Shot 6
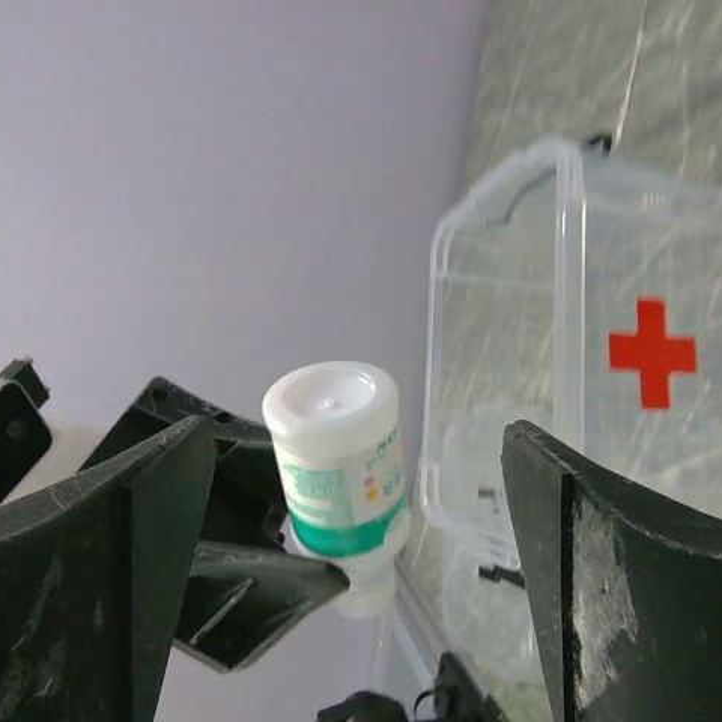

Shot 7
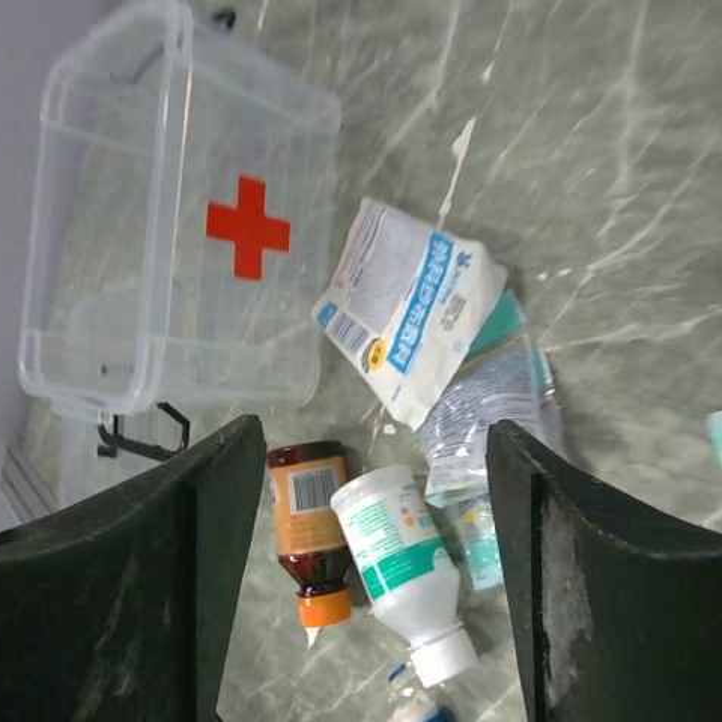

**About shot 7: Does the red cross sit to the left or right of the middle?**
left

